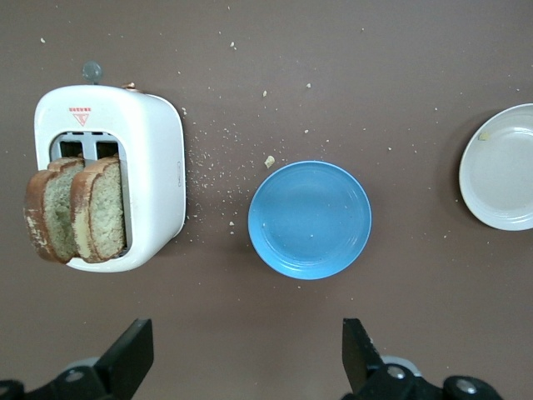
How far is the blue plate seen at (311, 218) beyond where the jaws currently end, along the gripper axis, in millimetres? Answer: 375 mm
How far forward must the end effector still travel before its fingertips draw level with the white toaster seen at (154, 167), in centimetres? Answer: 23.3 cm
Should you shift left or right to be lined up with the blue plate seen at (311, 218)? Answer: Right
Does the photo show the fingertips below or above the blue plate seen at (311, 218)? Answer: Below
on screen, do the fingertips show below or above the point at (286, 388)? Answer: Above
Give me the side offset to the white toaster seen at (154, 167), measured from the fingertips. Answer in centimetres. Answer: Left: 12.9 cm
